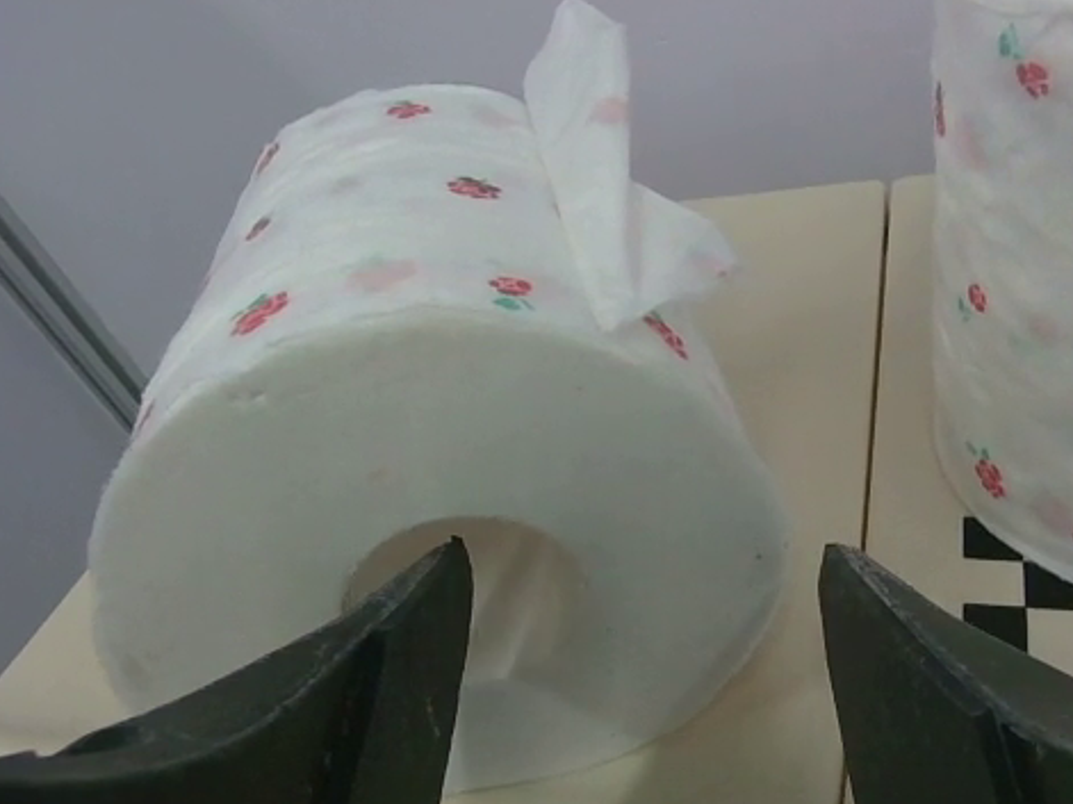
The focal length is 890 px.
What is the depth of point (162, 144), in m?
0.532
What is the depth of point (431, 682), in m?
0.124
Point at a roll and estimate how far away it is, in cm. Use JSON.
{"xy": [436, 340], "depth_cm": 11.6}
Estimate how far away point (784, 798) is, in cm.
16.4
